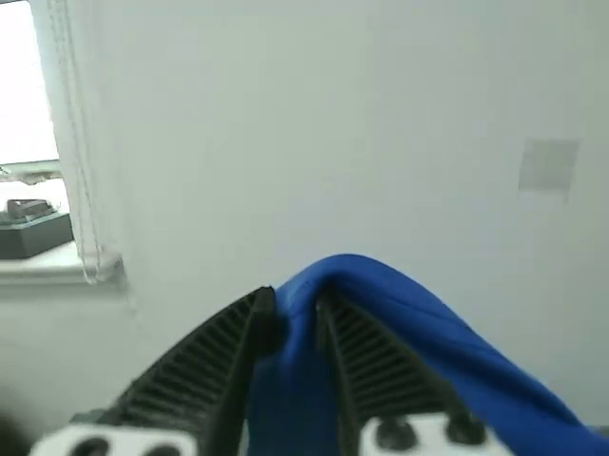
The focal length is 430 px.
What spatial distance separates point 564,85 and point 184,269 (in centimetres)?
52.2

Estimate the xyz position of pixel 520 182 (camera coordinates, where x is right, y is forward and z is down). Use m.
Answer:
(0.260, 0.514, -0.056)

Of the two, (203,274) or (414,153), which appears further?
(203,274)

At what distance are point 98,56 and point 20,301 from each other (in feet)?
1.266

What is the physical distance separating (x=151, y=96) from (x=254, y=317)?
1.648 ft

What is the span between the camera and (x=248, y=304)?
0.407 ft

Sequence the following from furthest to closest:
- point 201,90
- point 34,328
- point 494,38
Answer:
point 34,328 → point 201,90 → point 494,38

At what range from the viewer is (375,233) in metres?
0.551

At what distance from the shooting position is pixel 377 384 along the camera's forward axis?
0.300 feet

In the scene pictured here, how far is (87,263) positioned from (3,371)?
0.279 meters

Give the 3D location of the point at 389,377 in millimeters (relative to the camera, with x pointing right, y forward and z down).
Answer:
(19, 93, 32)

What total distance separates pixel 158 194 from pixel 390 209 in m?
0.307

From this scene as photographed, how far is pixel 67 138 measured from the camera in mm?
560

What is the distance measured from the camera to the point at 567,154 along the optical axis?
50.1 cm

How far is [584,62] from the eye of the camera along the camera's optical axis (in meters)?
0.477

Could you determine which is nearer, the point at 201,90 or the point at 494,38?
the point at 494,38

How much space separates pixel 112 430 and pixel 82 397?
28.57 inches

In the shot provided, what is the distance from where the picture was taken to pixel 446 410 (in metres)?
0.082

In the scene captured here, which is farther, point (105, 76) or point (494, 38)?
point (105, 76)

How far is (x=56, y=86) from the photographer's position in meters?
0.545

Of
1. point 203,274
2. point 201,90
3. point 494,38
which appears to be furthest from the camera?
point 203,274

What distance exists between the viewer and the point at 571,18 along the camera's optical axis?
47.0 centimetres

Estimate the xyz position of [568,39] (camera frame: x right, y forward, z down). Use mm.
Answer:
(294, 475, -211)
